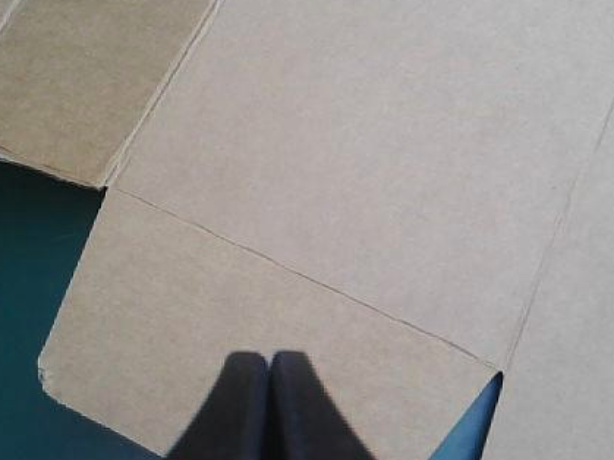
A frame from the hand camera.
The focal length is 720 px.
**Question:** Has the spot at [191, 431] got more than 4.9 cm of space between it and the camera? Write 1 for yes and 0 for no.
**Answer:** 1

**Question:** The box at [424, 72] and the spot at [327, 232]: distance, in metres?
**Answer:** About 0.089 m.

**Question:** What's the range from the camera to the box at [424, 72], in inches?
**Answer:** About 13.2 in.

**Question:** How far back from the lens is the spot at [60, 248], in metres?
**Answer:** About 0.310 m.

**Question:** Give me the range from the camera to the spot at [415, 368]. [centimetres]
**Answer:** About 29.4 cm.

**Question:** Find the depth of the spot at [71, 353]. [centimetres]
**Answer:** About 29.7 cm.

